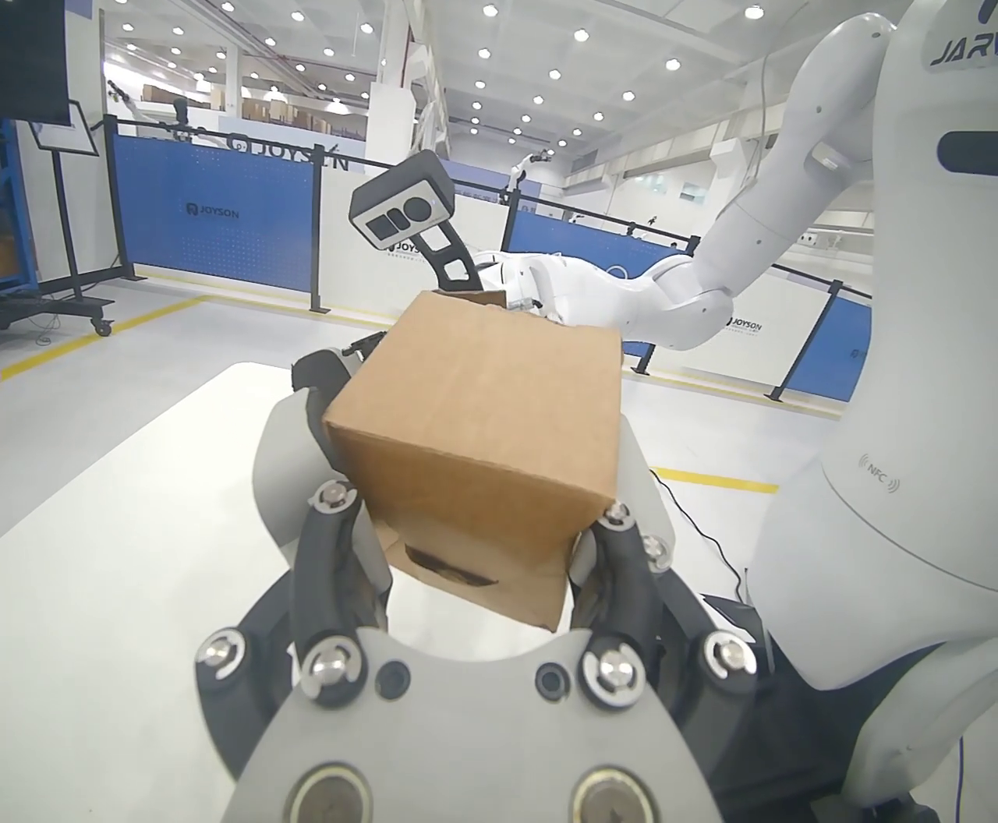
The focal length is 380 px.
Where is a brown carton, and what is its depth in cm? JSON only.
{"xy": [476, 432], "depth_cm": 9.2}
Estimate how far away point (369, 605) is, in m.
0.085
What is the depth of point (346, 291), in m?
3.057
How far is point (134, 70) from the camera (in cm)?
303.2
